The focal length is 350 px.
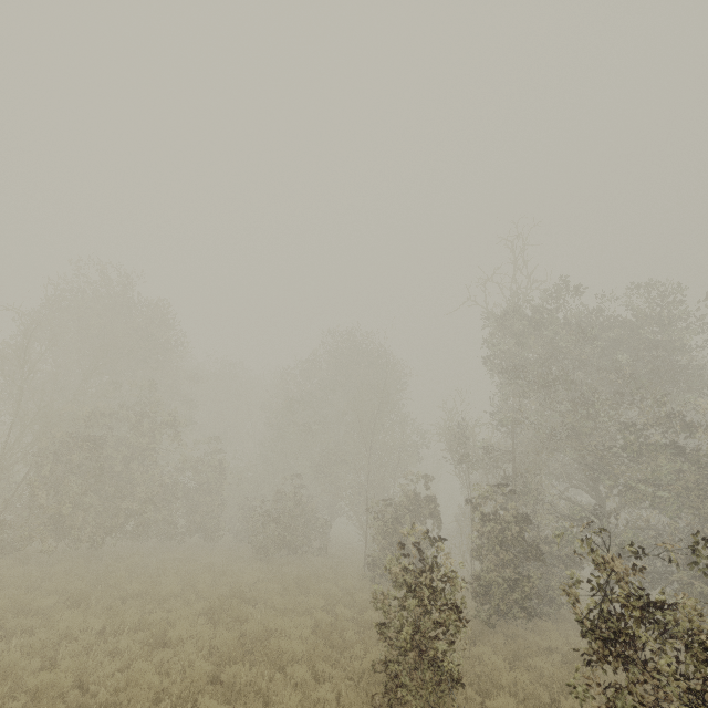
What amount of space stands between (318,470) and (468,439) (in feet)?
42.4

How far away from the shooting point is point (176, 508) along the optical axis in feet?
62.5

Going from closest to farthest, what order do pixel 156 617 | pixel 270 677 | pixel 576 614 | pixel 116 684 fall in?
pixel 576 614 < pixel 116 684 < pixel 270 677 < pixel 156 617

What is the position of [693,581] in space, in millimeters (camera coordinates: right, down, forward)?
(10499, 7039, 10961)

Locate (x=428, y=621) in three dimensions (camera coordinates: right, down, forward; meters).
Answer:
(1.26, 4.50, 5.97)

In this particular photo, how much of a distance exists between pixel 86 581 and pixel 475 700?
12227 millimetres

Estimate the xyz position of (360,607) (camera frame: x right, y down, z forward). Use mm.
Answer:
(220, 9178, 12797)

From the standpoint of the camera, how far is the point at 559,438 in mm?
14039

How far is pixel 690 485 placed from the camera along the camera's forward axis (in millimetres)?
11758

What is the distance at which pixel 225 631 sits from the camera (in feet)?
28.7

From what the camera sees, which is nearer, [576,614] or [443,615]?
[576,614]

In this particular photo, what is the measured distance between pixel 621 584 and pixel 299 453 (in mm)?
22978

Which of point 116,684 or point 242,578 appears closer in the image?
point 116,684

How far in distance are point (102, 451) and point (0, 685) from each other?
11.4 meters

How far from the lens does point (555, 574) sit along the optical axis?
14602 millimetres

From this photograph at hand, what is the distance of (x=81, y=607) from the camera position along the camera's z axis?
30.4ft

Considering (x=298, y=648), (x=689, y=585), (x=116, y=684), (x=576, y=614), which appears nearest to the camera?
(x=576, y=614)

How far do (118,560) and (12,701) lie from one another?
401 inches

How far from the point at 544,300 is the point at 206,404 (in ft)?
110

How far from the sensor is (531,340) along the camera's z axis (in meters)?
14.9

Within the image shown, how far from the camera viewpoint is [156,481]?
54.9 feet

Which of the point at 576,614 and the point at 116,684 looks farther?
the point at 116,684

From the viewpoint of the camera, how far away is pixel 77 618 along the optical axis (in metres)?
8.14
